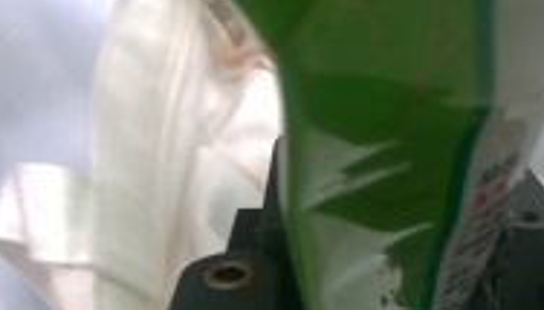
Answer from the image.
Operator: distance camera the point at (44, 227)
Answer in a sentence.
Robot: The point at (44, 227) lies at roughly 155 millimeters from the camera.
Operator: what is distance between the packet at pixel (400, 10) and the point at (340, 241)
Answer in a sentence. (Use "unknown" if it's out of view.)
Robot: The segment joining the packet at pixel (400, 10) and the point at (340, 241) has a length of 27 millimeters.
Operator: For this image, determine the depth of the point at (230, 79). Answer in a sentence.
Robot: Measured from the camera, the point at (230, 79) is 252 millimeters away.
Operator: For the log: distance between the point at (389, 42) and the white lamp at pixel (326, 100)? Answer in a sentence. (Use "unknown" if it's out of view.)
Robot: unknown
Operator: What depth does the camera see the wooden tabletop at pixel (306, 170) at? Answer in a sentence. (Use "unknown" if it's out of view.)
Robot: unknown
